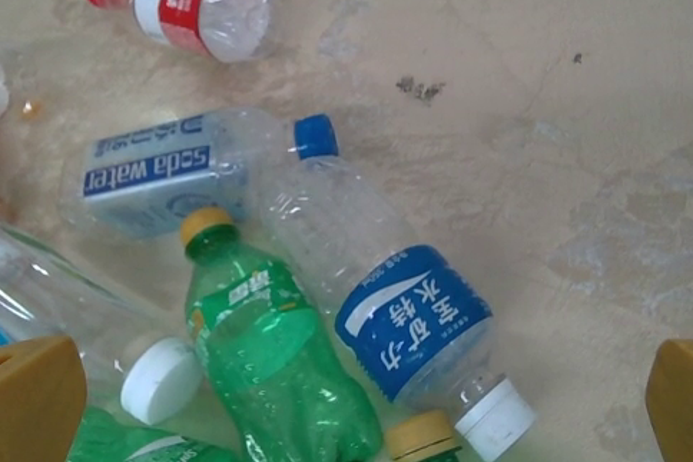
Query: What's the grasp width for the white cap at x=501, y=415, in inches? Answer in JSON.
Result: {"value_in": 1.1}
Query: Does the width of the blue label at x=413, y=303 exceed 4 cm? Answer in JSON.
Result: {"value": true}
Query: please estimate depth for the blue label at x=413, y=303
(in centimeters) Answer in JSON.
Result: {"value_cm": 24.1}
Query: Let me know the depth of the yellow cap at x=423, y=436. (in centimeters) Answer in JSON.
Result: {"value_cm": 23.4}
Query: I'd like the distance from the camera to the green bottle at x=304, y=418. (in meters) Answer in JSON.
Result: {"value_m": 0.240}
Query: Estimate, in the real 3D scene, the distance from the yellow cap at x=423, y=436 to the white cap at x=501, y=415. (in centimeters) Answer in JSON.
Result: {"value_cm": 3.4}
